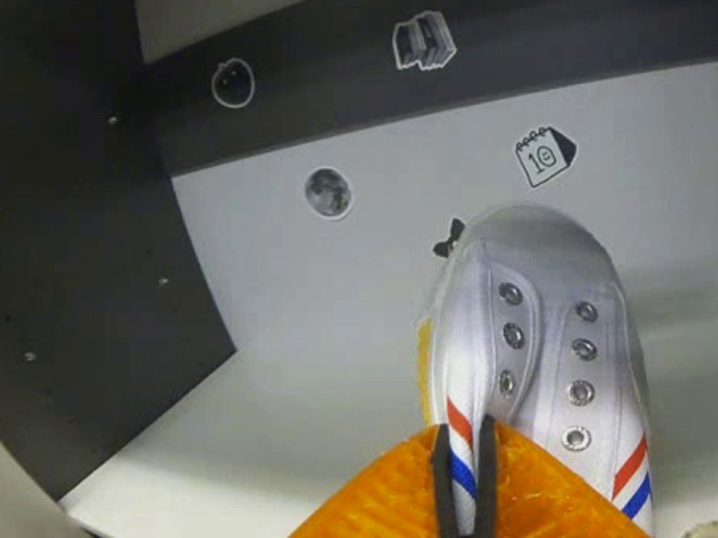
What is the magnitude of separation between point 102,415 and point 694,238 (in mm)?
445

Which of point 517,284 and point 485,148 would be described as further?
point 485,148

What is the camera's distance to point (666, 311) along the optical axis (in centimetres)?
31.1

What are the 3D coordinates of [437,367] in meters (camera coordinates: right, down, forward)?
(0.022, 0.033, 0.144)

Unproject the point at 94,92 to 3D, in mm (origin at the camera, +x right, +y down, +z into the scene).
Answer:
(-225, -150, 351)

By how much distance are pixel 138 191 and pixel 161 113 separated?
0.08 metres

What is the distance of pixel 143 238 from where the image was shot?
1.310ft

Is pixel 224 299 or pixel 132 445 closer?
pixel 132 445

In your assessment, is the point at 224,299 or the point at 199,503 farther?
the point at 224,299

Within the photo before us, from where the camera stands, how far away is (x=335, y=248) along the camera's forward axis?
0.38 metres

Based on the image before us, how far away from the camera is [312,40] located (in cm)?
31.9

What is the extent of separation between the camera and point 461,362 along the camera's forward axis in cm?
14.0

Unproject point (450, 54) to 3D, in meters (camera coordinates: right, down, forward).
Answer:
(0.054, -0.154, 0.290)

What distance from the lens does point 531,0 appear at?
0.840 feet

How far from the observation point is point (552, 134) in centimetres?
28.9

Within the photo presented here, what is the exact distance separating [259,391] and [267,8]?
33.2cm

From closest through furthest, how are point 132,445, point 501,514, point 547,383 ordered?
point 501,514 < point 547,383 < point 132,445

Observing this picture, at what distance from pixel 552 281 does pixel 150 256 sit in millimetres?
346

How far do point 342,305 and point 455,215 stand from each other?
126 millimetres

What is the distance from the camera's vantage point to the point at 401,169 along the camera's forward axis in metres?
0.34

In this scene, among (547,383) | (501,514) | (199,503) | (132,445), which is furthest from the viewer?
(132,445)

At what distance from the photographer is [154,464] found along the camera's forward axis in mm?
319

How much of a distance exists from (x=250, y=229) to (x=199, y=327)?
0.12 meters
